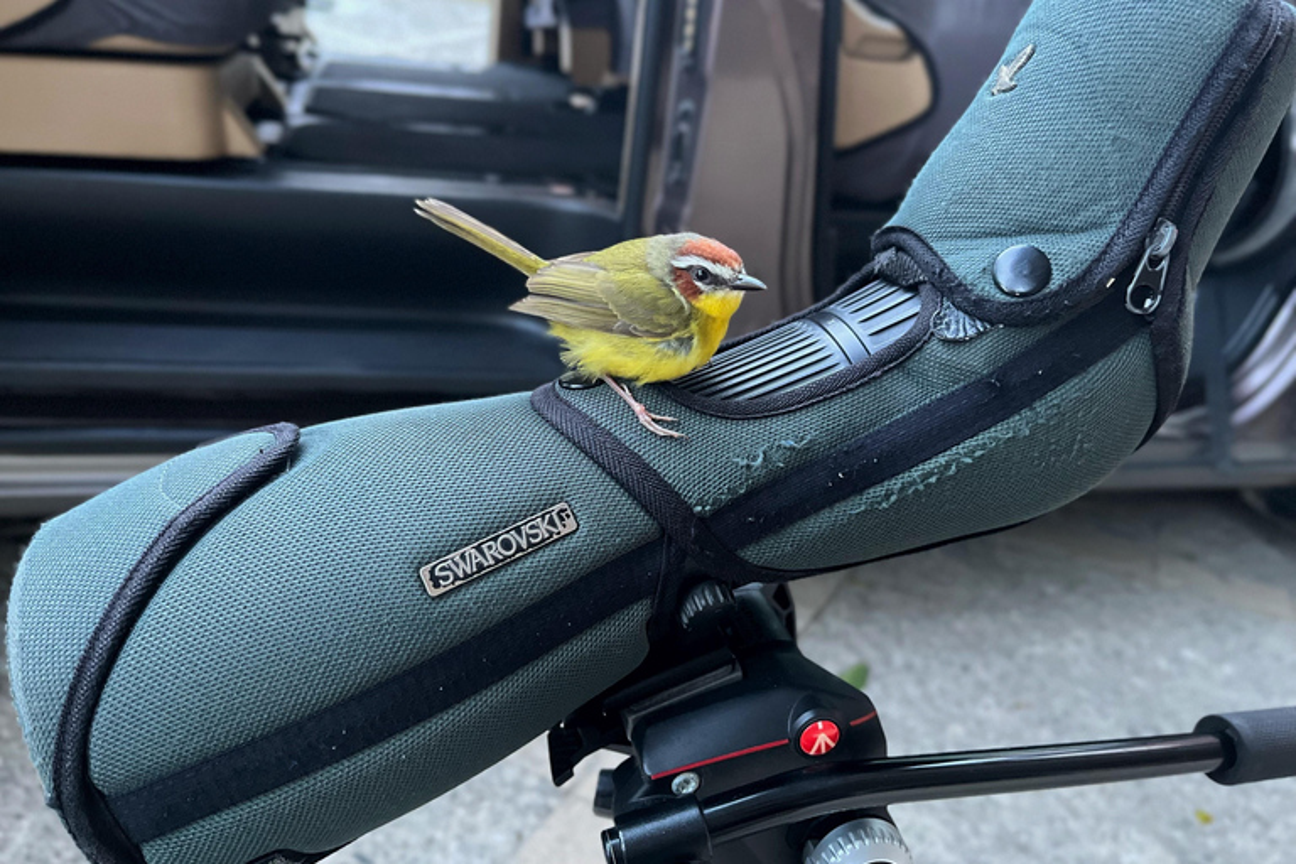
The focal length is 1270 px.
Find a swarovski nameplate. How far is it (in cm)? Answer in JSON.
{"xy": [498, 549], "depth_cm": 37.7}
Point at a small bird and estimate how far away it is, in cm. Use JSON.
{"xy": [621, 302], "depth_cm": 43.4}
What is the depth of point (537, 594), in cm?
38.0
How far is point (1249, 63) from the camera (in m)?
0.375
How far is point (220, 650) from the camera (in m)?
0.354
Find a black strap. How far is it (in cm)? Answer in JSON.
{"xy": [387, 701], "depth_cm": 36.5}
